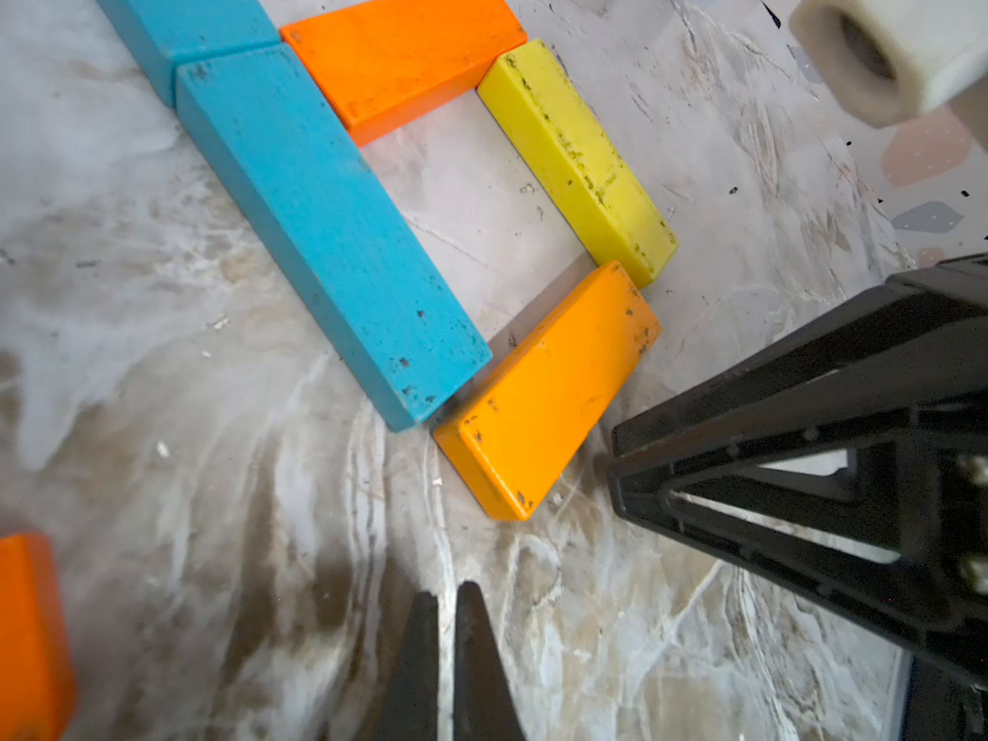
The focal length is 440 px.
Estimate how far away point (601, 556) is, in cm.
13.2
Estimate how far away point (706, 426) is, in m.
0.106
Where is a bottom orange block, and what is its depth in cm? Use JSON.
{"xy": [547, 390], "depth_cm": 12.0}
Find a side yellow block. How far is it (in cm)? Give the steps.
Pixel: (576, 157)
Edges: (503, 55), (655, 279)
Size in pixels = sqrt((655 - 503)^2 + (279 - 55)^2) = 271 px
Real size: about 8.8 cm
Distance from the camera = focal length * real size / size in pixels = 440 * 8.8 / 271 = 14.3 cm
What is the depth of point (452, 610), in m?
0.107
